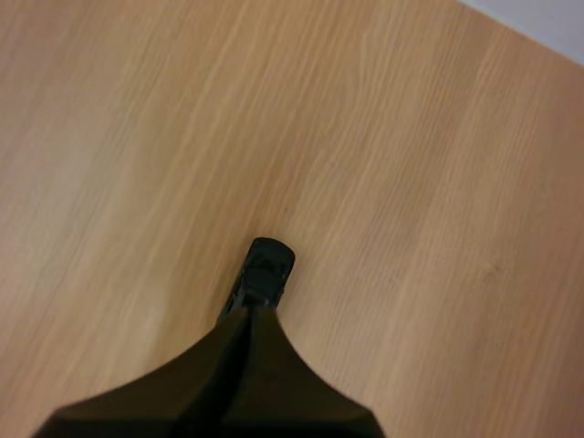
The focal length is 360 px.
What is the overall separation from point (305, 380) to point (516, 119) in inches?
10.14

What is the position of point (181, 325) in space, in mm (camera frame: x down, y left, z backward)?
(60, 66, -207)

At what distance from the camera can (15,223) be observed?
0.640 ft

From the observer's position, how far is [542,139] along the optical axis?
0.817ft

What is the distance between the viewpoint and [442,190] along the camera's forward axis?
9.29 inches

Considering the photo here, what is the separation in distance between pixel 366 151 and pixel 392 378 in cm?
14.7

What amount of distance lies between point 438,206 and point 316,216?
0.084 m

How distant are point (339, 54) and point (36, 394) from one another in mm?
269

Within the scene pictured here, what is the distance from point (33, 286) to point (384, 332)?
20.9 centimetres

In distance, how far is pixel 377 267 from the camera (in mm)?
227

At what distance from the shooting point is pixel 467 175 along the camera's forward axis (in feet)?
0.785

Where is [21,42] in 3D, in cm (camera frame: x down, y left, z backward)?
(-10.2, 15.4, -19.9)

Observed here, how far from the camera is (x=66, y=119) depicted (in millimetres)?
201

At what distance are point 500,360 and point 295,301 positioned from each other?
149 mm

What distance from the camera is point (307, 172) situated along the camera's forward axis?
22.2 centimetres

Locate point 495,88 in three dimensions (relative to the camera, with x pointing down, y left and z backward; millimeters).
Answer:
(-93, -140, -244)

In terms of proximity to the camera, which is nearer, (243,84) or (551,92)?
(243,84)

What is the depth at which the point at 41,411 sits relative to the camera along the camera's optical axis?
0.193 metres

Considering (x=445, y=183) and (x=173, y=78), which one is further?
(x=445, y=183)

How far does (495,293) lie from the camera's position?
240mm

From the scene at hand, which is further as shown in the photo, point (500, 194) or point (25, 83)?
point (500, 194)
